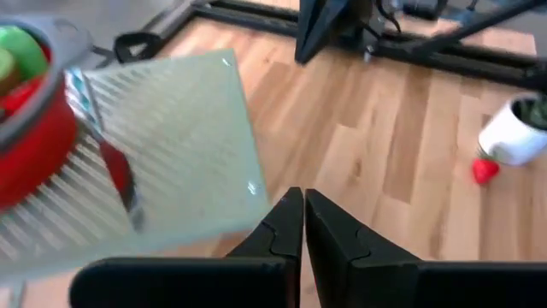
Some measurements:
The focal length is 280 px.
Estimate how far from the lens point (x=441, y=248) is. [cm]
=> Looks like 34.4 centimetres.
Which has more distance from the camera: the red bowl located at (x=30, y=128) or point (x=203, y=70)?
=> Point (x=203, y=70) sits farther back.
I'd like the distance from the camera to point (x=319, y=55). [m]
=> About 0.567 metres from the camera.
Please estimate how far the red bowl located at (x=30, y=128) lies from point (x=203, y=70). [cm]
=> About 17.5 centimetres.
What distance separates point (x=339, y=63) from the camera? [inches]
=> Estimated at 21.7 inches.
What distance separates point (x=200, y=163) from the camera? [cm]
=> 24.6 centimetres from the camera.
